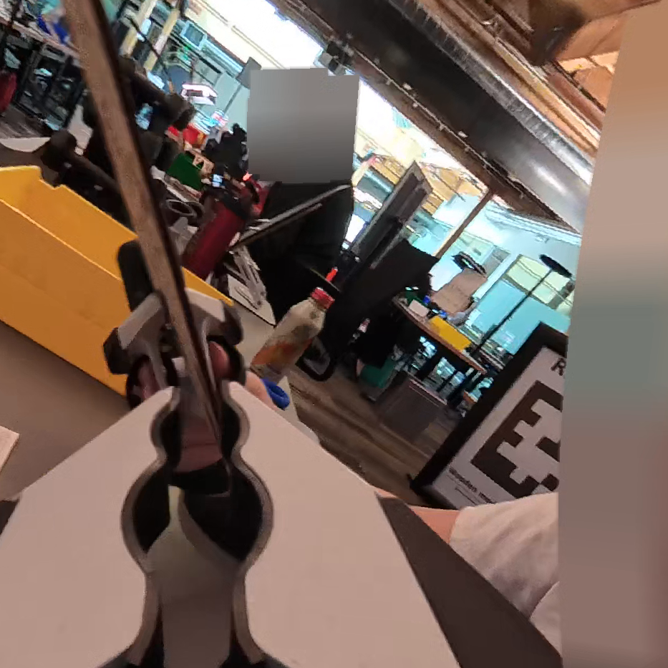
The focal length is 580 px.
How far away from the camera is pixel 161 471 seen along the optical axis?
96 mm

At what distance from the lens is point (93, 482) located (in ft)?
0.294

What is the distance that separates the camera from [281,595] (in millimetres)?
73

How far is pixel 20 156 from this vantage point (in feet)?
3.764

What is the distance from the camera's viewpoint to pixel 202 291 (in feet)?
2.374

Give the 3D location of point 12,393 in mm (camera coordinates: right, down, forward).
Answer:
(-260, 46, 418)

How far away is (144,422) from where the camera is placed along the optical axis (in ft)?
0.356

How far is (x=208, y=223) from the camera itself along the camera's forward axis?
3.205 feet

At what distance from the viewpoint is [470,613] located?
0.076 meters

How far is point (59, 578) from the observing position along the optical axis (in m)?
0.069
